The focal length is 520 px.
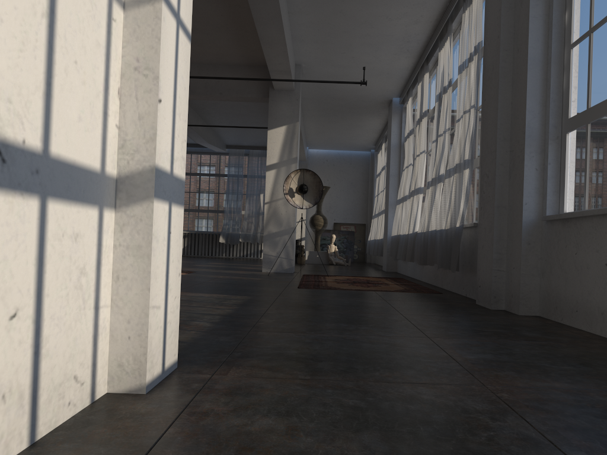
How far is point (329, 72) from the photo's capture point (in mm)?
10374

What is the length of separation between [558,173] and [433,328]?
1936 millimetres

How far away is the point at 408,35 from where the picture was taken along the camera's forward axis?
27.7ft

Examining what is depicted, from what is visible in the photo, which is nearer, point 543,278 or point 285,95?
point 543,278

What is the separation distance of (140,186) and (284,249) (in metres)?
8.11

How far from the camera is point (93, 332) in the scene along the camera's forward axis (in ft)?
5.58

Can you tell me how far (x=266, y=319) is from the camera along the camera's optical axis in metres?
3.73

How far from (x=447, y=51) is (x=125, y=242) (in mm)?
6969

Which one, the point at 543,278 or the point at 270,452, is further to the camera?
the point at 543,278

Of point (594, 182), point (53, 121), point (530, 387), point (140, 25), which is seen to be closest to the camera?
point (53, 121)

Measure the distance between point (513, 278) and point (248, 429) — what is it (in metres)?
3.76

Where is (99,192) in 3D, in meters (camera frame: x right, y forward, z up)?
(-0.74, 1.71, 0.15)

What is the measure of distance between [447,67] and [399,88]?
3578mm

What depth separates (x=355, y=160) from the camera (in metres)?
18.9

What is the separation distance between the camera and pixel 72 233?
1.53 m

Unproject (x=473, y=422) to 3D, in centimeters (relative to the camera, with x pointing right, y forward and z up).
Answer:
(47, 166, -58)

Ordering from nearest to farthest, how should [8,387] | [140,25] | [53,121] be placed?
[8,387] < [53,121] < [140,25]

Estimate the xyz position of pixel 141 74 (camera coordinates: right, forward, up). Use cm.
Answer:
(-65, 185, 58)

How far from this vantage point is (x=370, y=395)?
6.30ft

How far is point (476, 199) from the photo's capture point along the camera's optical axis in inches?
250

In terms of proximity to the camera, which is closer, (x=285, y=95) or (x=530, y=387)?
(x=530, y=387)

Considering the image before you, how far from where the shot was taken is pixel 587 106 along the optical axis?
4.08 metres

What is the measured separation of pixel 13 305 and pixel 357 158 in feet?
59.2
